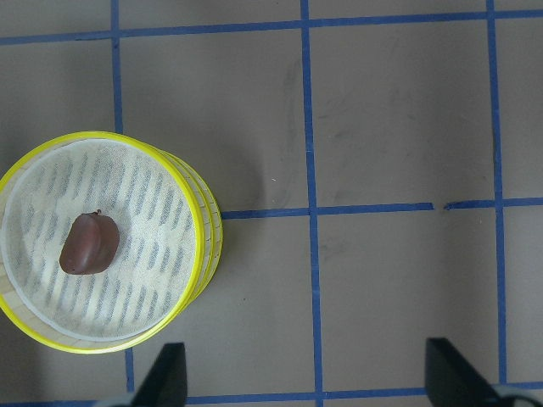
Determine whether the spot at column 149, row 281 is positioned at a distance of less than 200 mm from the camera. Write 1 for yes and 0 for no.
0
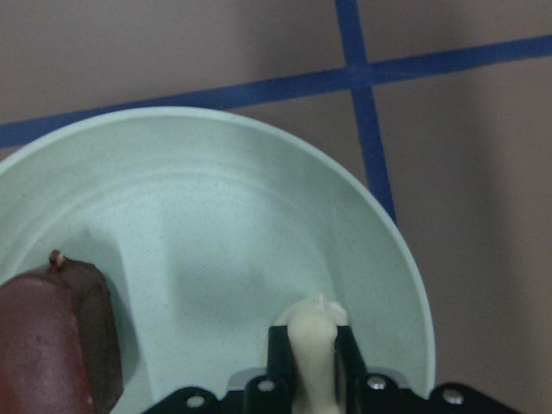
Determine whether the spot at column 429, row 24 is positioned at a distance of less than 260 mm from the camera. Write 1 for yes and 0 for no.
1
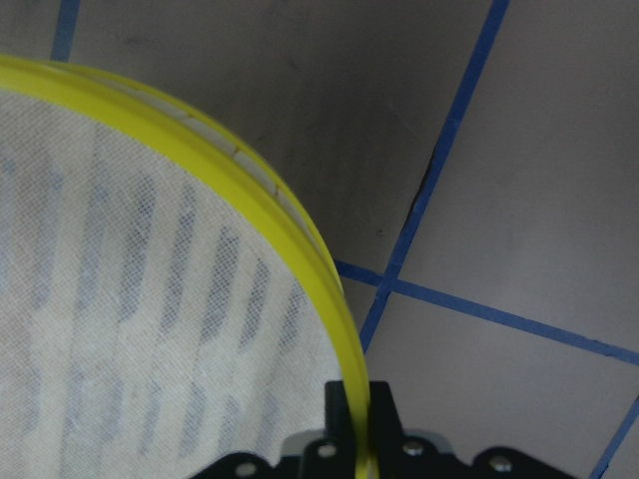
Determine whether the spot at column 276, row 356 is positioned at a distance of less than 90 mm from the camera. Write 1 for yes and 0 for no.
0
